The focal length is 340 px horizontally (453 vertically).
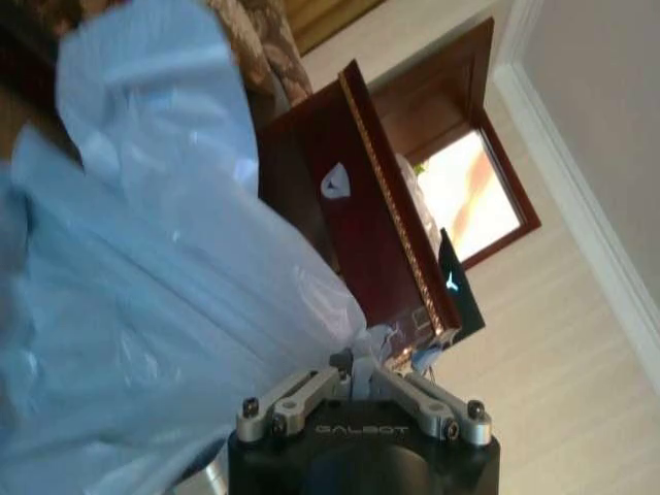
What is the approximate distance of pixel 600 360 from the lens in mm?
2666

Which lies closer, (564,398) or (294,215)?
(294,215)

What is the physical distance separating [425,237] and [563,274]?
2808mm

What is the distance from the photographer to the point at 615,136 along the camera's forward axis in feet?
7.882

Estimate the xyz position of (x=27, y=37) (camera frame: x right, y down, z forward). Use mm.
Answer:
(-688, -359, 749)

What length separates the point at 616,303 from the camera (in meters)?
2.679

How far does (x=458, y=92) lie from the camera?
2.843 metres

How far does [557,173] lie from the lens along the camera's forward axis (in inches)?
115.47

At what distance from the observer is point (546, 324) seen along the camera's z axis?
2.808 m

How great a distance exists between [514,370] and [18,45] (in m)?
3.212

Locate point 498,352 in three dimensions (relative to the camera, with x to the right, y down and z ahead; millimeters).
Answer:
(1398, 644, 2856)

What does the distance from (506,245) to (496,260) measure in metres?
0.130

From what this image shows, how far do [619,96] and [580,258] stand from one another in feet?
3.324

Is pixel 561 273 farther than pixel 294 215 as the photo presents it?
Yes

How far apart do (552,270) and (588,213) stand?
45.7 centimetres

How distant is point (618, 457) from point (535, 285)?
109.9cm

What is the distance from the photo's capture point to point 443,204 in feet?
10.477

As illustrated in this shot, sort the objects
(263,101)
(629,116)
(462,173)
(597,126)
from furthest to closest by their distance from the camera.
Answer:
(462,173)
(597,126)
(629,116)
(263,101)

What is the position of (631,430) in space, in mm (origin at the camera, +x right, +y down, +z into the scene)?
(2258, 1022, 2545)

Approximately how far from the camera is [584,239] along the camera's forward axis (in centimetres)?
280.6

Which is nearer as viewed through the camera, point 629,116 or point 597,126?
point 629,116

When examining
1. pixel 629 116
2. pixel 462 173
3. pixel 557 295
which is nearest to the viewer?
pixel 629 116

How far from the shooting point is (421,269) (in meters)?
0.644
